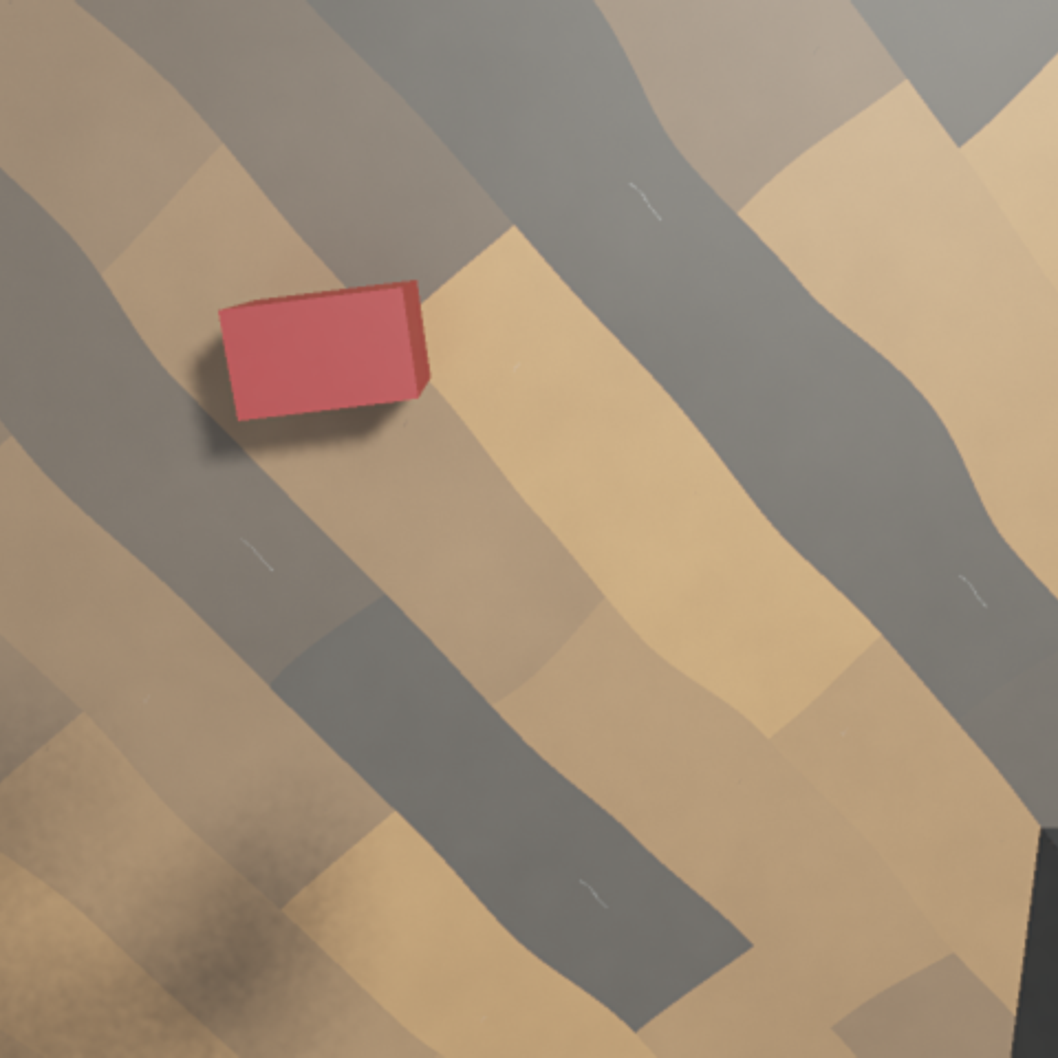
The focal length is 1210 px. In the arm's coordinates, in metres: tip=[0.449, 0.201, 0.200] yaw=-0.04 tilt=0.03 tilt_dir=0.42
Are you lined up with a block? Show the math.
Block: pixel (327, 349)
Where the gripper would land: (500, 426)
Error right in the picture ≈ -0.043 m
Error up in the picture ≈ 0.026 m
Picture right, in the arm's axes = (cos(yaw), sin(yaw)) = (cos(-0.04), sin(-0.04)) = (0.999, -0.040)
Picture up, in the arm's axes = (-sin(yaw), cos(yaw)) = (0.040, 0.999)
Move = error right * picture right + error up * picture up = -0.043 * (0.999, -0.040) + 0.026 * (0.040, 0.999) = (-0.042, 0.028) m
New position = tip + move = (0.449, 0.201) + (-0.042, 0.028) = (0.407, 0.229) m
Length of the move = sqrt((-0.042)^2 + 0.028^2) = 0.050 m
Lined up (within 0.02 m)? 0.050 >= 0.02, so no
